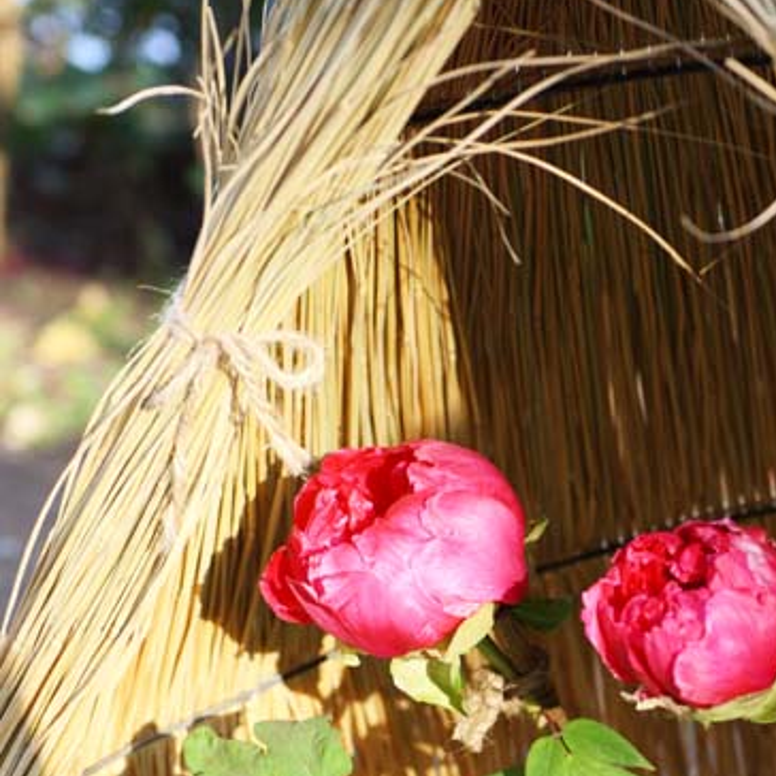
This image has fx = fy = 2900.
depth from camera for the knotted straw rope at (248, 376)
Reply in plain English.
Roughly 114 cm.

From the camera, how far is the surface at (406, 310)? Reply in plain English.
The surface at (406, 310) sits about 129 cm away.

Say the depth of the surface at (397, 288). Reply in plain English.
Somewhere near 128 cm.

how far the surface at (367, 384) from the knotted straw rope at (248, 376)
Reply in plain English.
I'd say 15 cm.

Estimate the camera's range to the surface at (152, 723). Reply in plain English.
The depth is 126 cm.

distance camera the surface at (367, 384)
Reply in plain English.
Its depth is about 128 cm.

